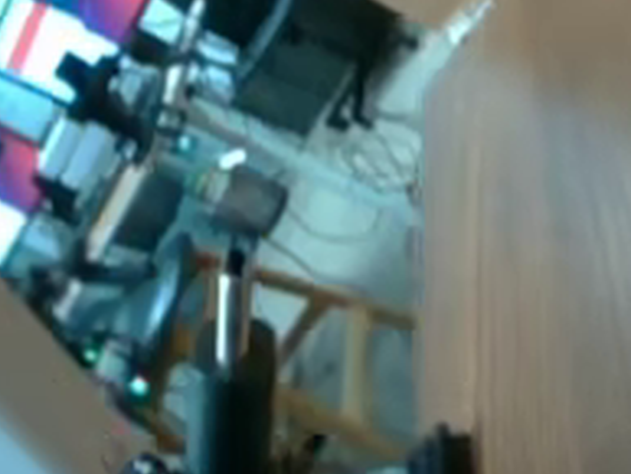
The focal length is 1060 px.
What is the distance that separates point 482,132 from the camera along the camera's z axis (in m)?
0.743

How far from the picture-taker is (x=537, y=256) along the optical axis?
596 millimetres

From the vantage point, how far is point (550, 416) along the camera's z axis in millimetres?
519

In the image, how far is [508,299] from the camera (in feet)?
1.982

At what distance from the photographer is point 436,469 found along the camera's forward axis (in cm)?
57.4

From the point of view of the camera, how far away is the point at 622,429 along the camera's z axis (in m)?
0.468

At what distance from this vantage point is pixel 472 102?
2.568ft
